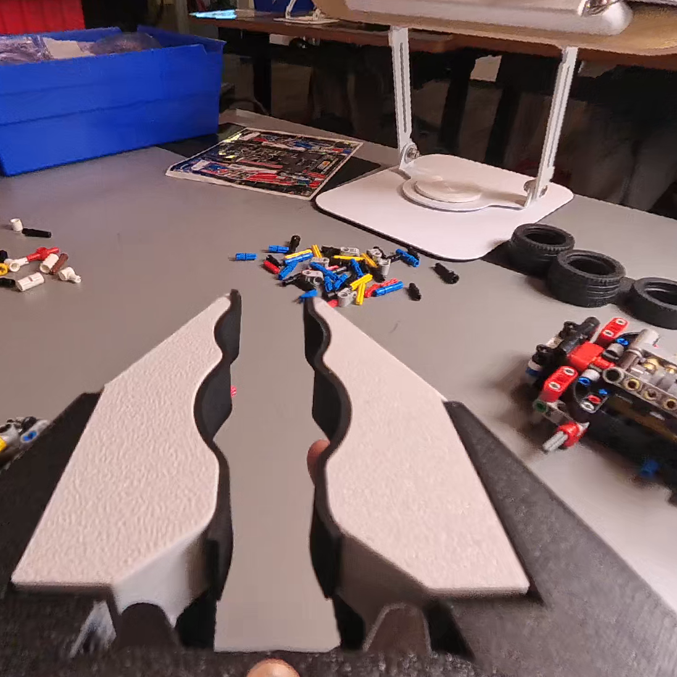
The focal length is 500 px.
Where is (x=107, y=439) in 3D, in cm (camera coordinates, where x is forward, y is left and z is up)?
(8.0, 4.0, -1.7)

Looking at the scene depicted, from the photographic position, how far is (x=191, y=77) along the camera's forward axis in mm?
563

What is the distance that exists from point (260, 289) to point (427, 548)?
0.957 feet

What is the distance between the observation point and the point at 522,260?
391mm

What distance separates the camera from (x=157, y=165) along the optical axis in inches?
20.90

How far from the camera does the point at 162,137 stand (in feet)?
1.898

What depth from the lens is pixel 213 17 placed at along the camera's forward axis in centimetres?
204.8

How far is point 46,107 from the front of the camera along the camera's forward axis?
46.5 centimetres

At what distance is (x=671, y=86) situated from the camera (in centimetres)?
153.4

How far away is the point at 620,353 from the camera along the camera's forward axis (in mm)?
279

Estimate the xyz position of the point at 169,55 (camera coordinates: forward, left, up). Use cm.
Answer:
(52.9, 19.2, 31.1)

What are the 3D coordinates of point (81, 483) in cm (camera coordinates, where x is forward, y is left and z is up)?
(7.1, 4.0, -2.2)

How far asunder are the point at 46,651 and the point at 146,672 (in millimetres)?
14

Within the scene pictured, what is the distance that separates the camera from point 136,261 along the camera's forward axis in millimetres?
361
